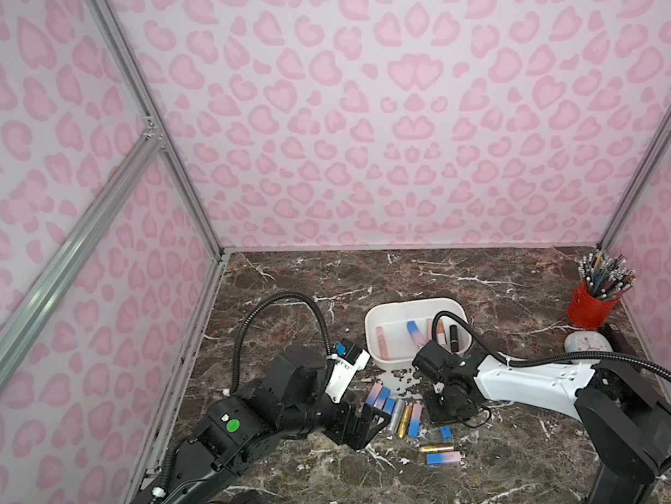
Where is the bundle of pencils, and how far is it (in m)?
(610, 276), 0.922 m
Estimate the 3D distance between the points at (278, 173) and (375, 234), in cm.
33.3
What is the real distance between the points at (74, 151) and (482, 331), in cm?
94.4
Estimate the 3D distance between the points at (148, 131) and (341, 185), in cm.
46.4
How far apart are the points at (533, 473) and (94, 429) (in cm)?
86.4
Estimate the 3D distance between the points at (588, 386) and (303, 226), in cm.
92.5
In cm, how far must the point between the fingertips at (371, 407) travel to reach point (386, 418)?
5.2
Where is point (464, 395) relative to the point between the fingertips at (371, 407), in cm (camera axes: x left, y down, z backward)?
-15.4, -3.3, 4.3
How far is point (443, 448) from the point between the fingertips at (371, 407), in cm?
24.2
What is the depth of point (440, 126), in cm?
98.4
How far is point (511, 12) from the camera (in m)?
0.81
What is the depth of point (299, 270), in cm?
119.8
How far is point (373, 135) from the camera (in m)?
1.01
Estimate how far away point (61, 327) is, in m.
0.72
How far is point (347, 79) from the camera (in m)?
0.91
